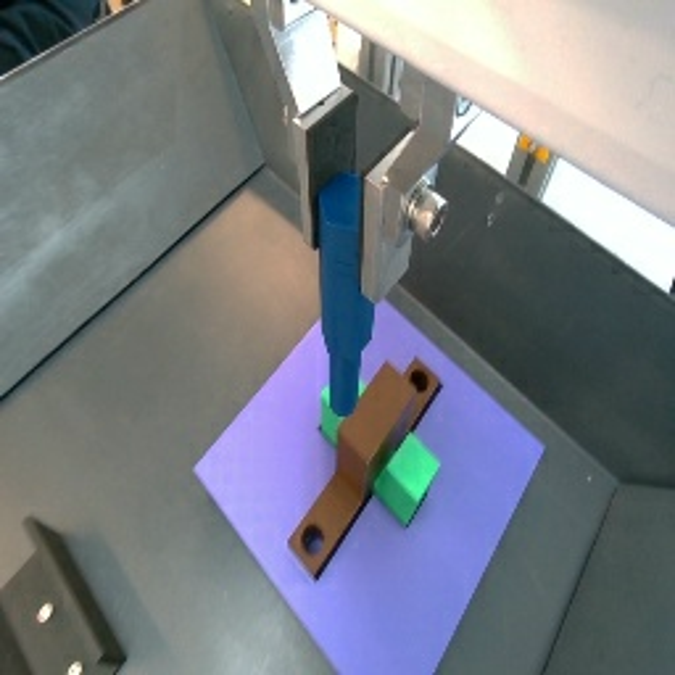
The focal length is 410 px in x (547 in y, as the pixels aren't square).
I want to know how far the board at [278, 465] is from the camera. Answer in cm. Say it as you would aloud. -> Thirty-seven centimetres
I want to know how far the surface at [170, 402] is from the camera. Answer in cm. Say it as you would aloud. -> Forty-six centimetres
I want to know how far the surface at [425, 410] is from the camera. Answer in cm. Say it as you would aloud. -> Forty centimetres
I want to know how far the surface at [336, 481] is from the camera. Answer in cm. Say it as you would aloud. -> Thirty-six centimetres
I want to know how far the surface at [143, 594] is from the camera. Answer in cm. Say it as you would aloud. -> Thirty-eight centimetres
I want to know how far the surface at [518, 649] is from the camera. Answer in cm. Say it as you would aloud. -> Thirty-six centimetres
Camera distance of the surface at [51, 233]? Answer in cm. Say it as you would aloud. -> Forty-seven centimetres
